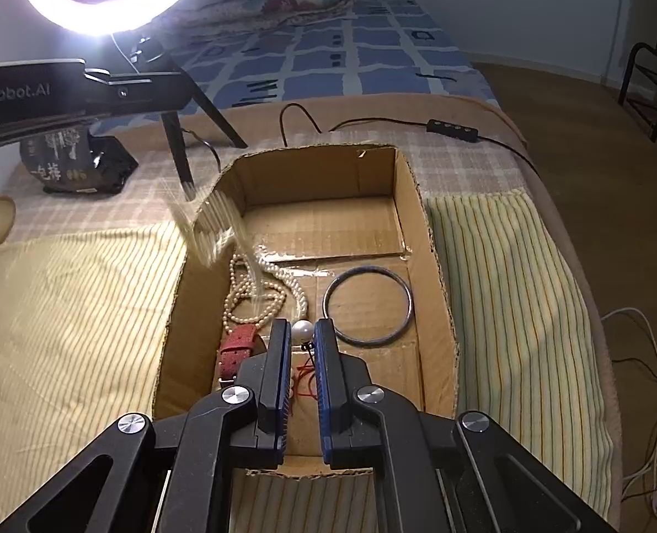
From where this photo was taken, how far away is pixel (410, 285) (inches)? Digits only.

10.6

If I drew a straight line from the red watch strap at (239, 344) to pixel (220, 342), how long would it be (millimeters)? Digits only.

75

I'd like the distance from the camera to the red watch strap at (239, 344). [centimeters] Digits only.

19.3

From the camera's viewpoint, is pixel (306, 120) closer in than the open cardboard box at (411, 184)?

No

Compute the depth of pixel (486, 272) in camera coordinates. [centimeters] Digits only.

26.9

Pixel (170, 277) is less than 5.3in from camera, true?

No

